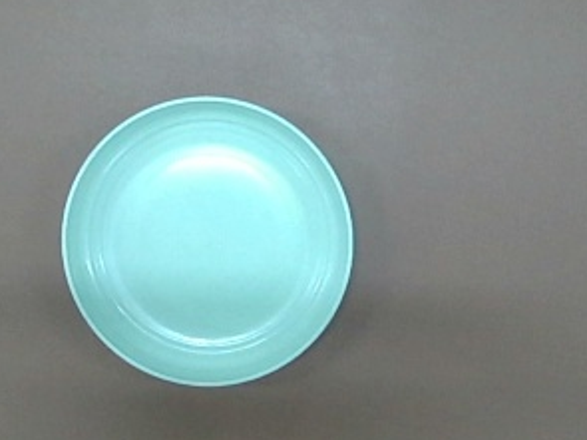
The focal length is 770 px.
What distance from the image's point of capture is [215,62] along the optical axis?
1.750ft

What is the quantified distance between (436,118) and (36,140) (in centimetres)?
28.0

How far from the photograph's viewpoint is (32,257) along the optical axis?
0.541 m

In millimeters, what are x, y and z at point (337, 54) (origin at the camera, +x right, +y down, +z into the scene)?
(30, -114, 536)

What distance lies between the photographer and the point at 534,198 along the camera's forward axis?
54.9 centimetres

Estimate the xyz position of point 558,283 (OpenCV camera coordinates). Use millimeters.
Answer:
(186, 45, 555)

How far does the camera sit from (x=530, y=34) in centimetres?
53.9

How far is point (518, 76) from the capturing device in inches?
21.31

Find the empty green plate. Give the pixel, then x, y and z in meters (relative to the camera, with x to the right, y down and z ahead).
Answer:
(205, 237), at (-0.062, 0.013, 0.537)

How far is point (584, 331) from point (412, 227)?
0.144 meters

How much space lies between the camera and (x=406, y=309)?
0.553 metres

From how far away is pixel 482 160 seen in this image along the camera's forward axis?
0.545 m

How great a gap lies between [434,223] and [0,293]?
31.3 centimetres

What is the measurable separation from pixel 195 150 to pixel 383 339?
0.188 m

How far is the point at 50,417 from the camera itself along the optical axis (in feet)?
1.808
